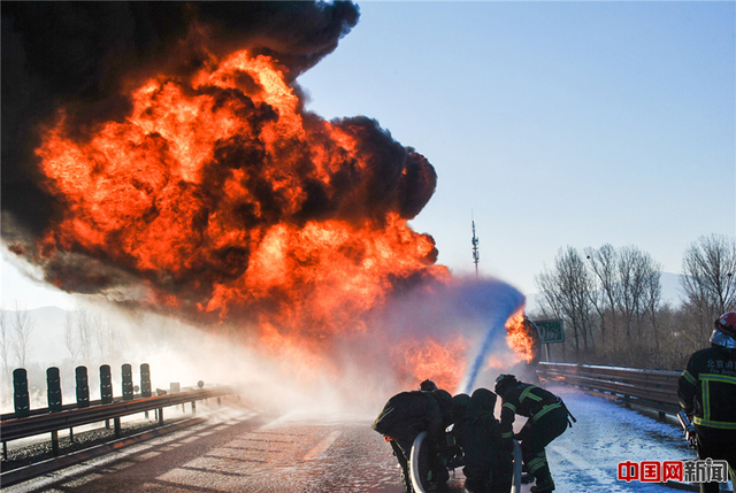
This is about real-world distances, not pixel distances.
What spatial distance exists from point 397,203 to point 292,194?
500 cm

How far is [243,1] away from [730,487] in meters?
13.0

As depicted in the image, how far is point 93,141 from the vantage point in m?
11.8

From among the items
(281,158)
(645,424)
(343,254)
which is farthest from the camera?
(343,254)

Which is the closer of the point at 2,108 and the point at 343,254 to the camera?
the point at 2,108

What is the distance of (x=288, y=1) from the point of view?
547 inches

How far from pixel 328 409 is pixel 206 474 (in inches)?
406

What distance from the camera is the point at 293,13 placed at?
14.2 meters

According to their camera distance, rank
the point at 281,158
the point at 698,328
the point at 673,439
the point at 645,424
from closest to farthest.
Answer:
1. the point at 673,439
2. the point at 645,424
3. the point at 281,158
4. the point at 698,328

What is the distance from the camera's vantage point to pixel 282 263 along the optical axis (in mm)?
16203

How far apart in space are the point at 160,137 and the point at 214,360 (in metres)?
17.6

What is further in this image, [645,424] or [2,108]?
[645,424]

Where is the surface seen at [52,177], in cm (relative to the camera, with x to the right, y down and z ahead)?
(-638, -139, 1153)

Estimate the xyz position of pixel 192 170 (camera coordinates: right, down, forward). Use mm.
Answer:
(-4063, -1758, 13219)

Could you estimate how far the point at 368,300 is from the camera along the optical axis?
1744 centimetres

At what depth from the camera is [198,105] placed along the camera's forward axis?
43.1ft

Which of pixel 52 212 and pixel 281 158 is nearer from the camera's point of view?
pixel 52 212

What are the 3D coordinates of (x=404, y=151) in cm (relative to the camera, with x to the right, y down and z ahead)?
(110, -290, 1733)

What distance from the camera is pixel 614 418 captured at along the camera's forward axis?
42.9ft

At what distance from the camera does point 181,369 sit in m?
33.0

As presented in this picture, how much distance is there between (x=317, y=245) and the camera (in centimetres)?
1641

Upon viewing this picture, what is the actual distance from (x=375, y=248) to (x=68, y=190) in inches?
350

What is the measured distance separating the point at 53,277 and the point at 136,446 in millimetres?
4449
